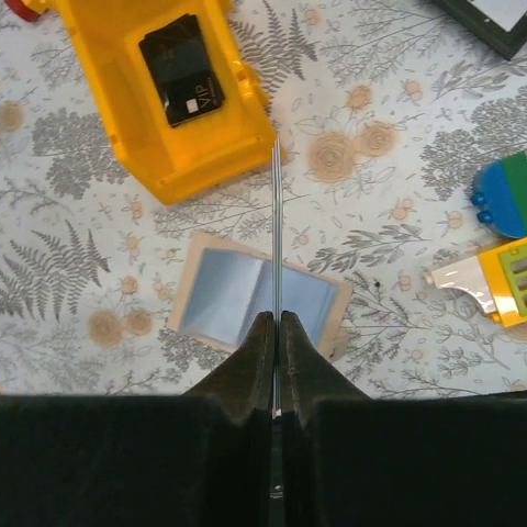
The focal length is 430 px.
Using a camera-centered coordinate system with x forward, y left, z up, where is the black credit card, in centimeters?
(39.2, 10.0, 20.0)

